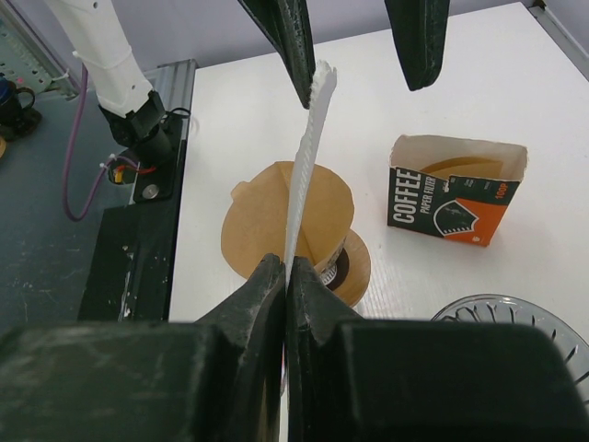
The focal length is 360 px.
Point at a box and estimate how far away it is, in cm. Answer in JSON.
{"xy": [453, 186], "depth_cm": 39.7}
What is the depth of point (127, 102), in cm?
51.2
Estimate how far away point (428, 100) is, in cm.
63.1
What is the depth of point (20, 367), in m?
0.030
